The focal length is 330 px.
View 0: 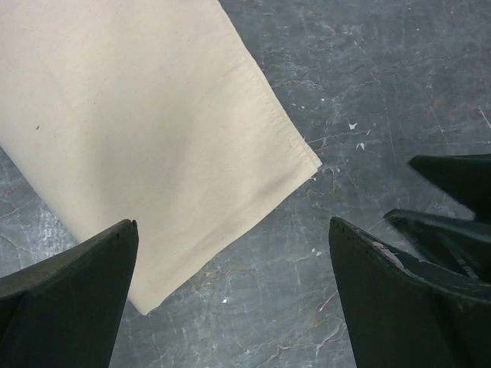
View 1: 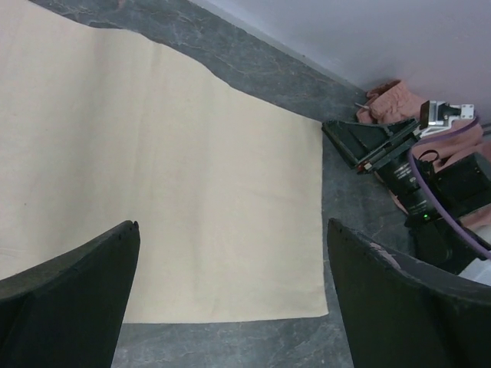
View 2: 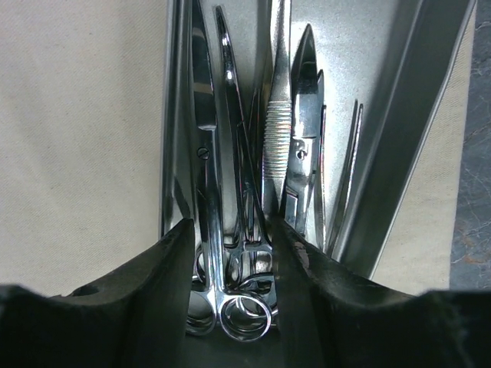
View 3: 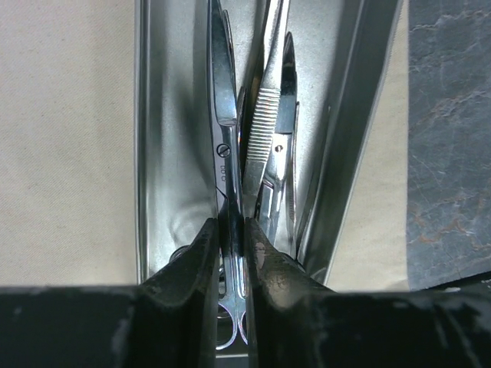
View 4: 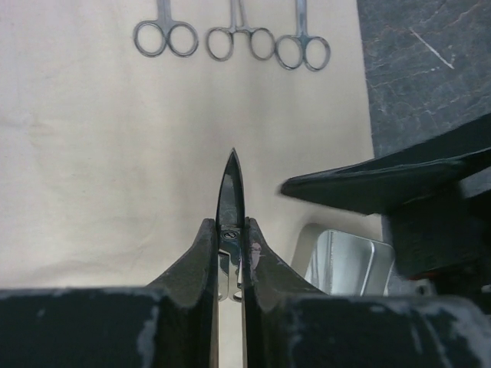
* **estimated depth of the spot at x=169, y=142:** 10.8 inches
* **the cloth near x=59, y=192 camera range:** 9.8 inches
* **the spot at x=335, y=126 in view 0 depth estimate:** 14.1 inches
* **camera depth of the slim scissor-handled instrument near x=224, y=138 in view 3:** 5.5 inches
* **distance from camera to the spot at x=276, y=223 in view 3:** 6.5 inches
